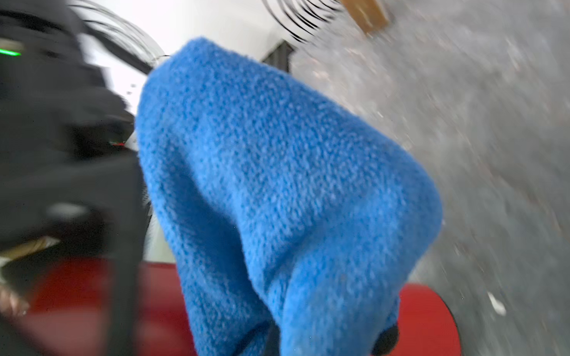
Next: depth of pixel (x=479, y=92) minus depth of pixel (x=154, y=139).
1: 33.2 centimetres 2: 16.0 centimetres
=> 2
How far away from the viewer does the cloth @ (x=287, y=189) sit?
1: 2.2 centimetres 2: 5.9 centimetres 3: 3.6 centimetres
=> 2
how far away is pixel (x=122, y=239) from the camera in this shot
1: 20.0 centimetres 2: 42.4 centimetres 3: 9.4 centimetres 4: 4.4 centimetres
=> 3
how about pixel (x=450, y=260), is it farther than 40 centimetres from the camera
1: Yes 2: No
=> 2
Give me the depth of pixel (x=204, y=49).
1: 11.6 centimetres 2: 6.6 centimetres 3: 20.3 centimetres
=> 2
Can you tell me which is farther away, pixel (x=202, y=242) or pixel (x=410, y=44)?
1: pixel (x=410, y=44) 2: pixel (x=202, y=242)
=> 1
